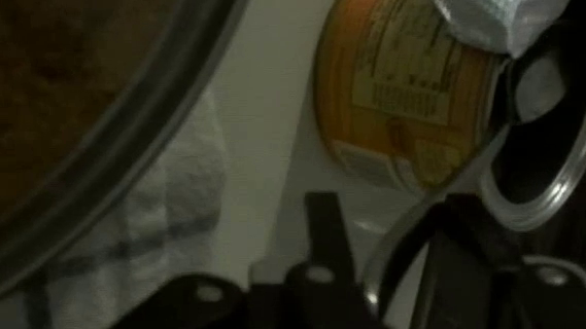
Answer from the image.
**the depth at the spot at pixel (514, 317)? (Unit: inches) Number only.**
4.8

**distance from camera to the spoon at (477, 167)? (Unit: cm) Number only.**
20.5

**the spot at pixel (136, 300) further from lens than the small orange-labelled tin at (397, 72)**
No

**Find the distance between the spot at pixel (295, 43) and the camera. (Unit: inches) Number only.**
9.1

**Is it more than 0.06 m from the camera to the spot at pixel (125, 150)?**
Yes

